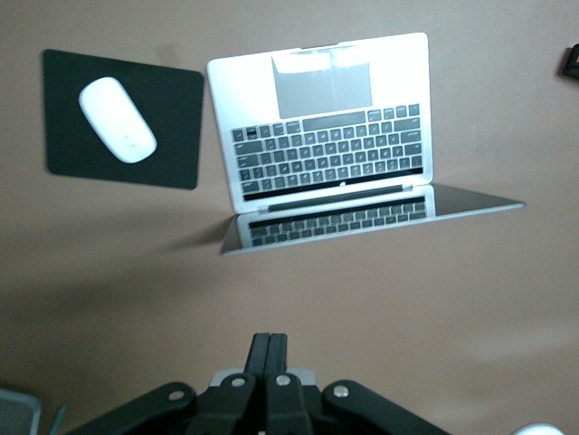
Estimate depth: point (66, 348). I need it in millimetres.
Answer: 545 millimeters
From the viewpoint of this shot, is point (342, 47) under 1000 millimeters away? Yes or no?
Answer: yes
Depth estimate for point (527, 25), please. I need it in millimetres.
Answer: 494 millimeters
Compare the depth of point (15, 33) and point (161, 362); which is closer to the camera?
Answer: point (15, 33)
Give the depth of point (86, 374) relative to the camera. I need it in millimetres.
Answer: 560 millimeters
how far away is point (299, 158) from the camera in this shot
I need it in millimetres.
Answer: 504 millimeters
